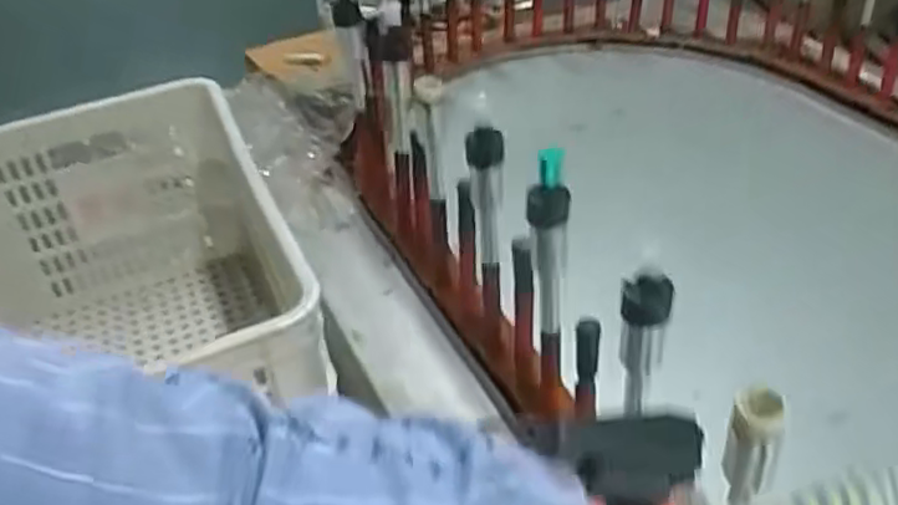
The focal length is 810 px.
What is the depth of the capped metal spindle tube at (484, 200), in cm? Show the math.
Edges: (484, 125), (484, 285)
Physical size ≈ 13.4 cm
Apparent size = 285 - 125 = 160 px
Depth = focal length * physical size / apparent size = 810 * 13.4 / 160 = 67.8 cm
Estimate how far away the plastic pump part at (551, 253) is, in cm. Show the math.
Edges: (550, 147), (548, 335)
Physical size ≈ 13.5 cm
Apparent size = sqrt((550 - 548)^2 + (335 - 147)^2) = 188 px
Depth = focal length * physical size / apparent size = 810 * 13.5 / 188 = 58.2 cm
